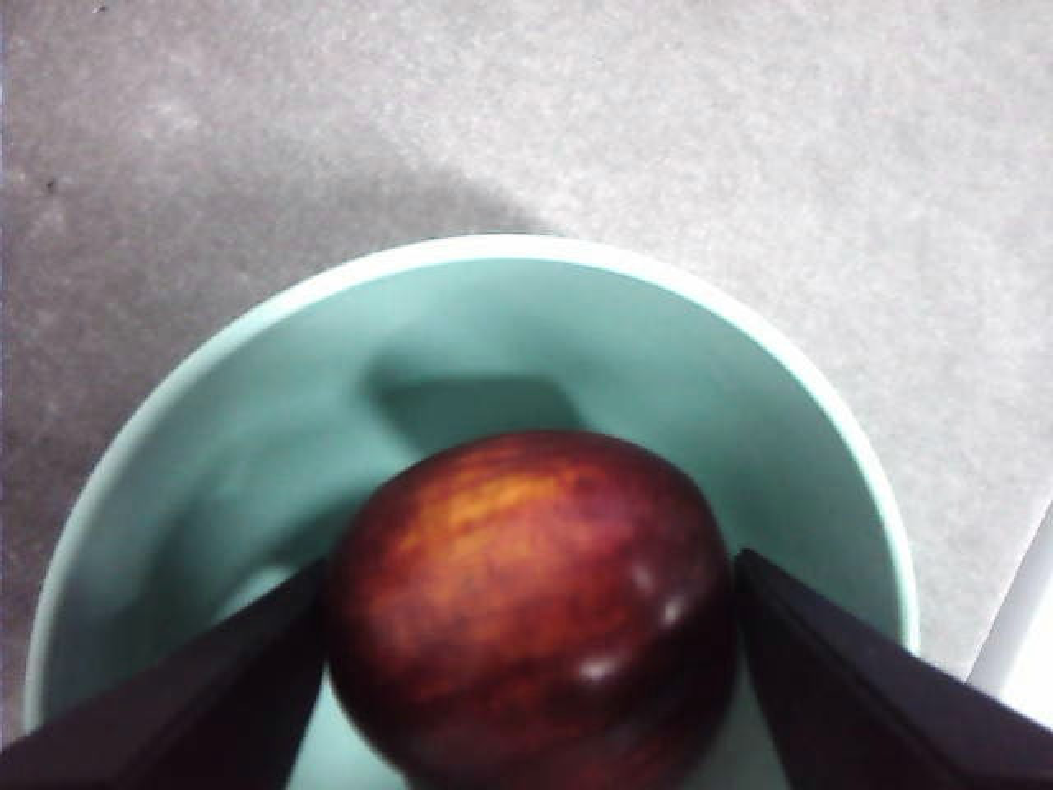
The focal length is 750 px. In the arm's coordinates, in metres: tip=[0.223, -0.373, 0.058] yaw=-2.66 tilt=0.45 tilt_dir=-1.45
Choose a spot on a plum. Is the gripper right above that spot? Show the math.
Plum: at (530, 608)
Going straight down, the gripper lands at: (545, 575)
Error right in the image ≈ -0.007 m
Error up in the image ≈ 0.001 m
Image right, in the arm's axes = (cos(yaw), sin(yaw)) = (cos(-2.66), sin(-2.66)) = (-0.886, -0.463)
Image up, in the arm's axes = (-sin(yaw), cos(yaw)) = (0.463, -0.886)
Move = error right × image right + error up × image up = -0.007 × (-0.886, -0.463) + 0.001 × (0.463, -0.886) = (0.007, 0.002) m
Target = tip + move = (0.223, -0.373) + (0.007, 0.002) = (0.230, -0.371) m
Distance to move = √(0.007² + 0.002²) = 0.007 m
Lined up (within 0.02 m)? 0.007 < 0.02, so yes
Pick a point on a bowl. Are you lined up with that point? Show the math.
Bowl: at (496, 265)
Going straight down, the gripper lands at: (545, 575)
Error right in the image ≈ -0.011 m
Error up in the image ≈ 0.046 m
Image right, in the arm's axes = (cos(yaw), sin(yaw)) = (cos(-2.66), sin(-2.66)) = (-0.886, -0.463)
Image up, in the arm's axes = (-sin(yaw), cos(yaw)) = (0.463, -0.886)
Move = error right × image right + error up × image up = -0.011 × (-0.886, -0.463) + 0.046 × (0.463, -0.886) = (0.031, -0.036) m
Target = tip + move = (0.223, -0.373) + (0.031, -0.036) = (0.254, -0.409) m
Distance to move = √(0.031² + (-0.036)²) = 0.048 m
Lined up (within 0.02 m)? 0.048 ≥ 0.02, so no
